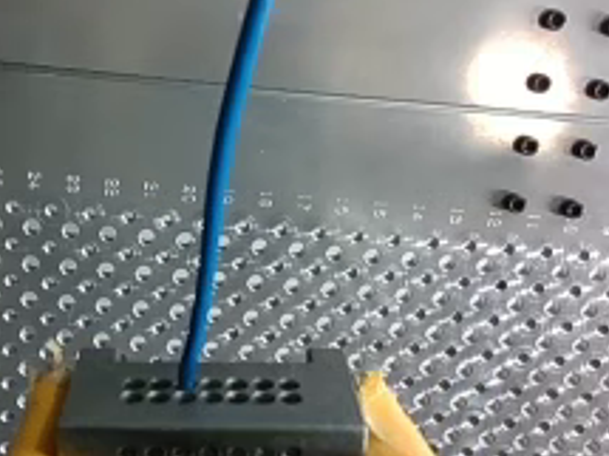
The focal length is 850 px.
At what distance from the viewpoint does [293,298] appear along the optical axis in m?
0.457

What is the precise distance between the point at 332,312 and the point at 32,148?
7.07 inches

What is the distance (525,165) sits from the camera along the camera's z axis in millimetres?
455

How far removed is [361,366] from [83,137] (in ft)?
0.637

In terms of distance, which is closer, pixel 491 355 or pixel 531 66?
pixel 531 66

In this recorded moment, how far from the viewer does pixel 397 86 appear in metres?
0.437

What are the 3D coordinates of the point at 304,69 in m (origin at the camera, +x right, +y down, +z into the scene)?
(-0.001, -0.078, 0.429)

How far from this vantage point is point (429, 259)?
0.461 m

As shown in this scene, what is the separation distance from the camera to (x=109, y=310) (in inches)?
17.58

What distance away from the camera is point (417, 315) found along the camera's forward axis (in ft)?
1.547

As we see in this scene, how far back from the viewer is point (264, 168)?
1.438 ft

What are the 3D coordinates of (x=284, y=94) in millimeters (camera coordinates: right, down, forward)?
(-10, -66, 431)

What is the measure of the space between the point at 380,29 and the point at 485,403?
0.212 metres

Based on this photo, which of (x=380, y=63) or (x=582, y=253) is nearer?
(x=380, y=63)

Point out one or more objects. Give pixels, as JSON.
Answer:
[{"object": "connector", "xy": [211, 414]}]

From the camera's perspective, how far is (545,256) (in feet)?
1.542
